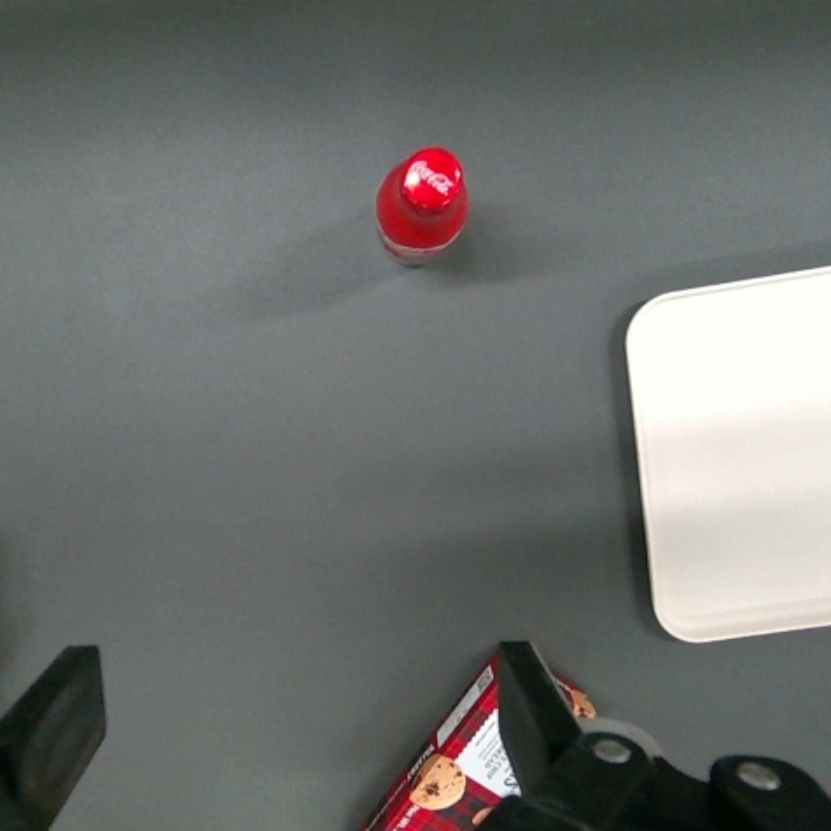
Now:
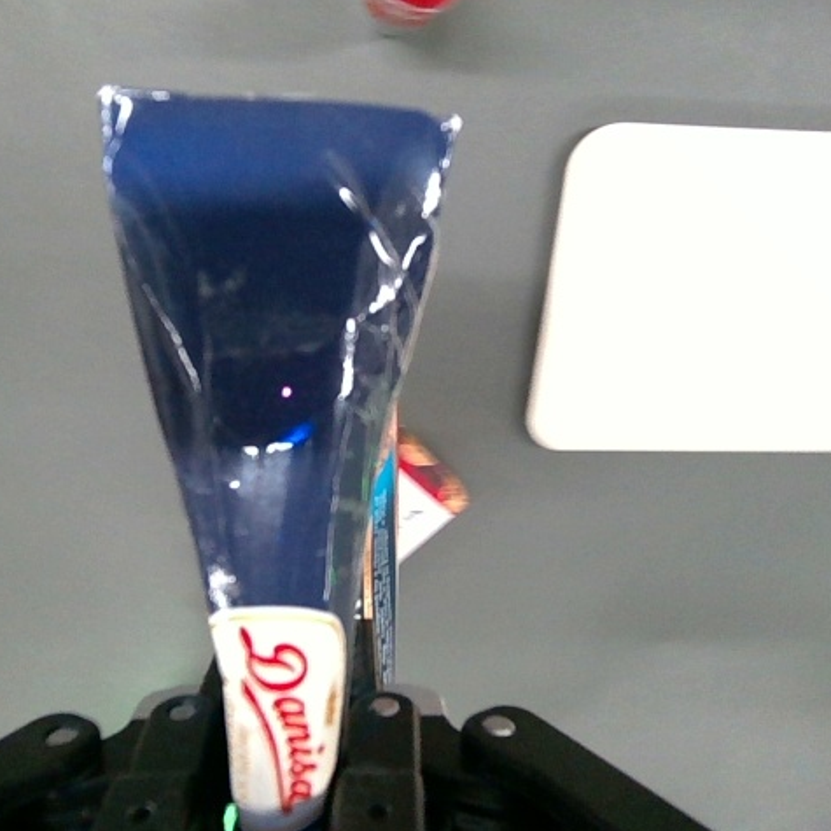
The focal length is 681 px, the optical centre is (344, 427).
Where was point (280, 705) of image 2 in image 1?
moved
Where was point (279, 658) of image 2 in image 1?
moved
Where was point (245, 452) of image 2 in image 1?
moved
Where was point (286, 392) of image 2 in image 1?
moved
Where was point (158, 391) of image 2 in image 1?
moved
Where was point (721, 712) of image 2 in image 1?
out of view
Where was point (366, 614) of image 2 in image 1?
moved
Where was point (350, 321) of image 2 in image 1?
moved
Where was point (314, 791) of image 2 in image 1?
moved
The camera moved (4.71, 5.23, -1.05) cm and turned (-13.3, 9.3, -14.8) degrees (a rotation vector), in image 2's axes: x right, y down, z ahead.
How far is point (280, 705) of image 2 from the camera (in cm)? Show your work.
Match in image 1: it moved, so can't triangulate
Estimated depth ≈ 9.4 cm
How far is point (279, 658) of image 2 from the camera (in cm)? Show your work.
Match in image 1: it moved, so can't triangulate
Estimated depth ≈ 9.4 cm
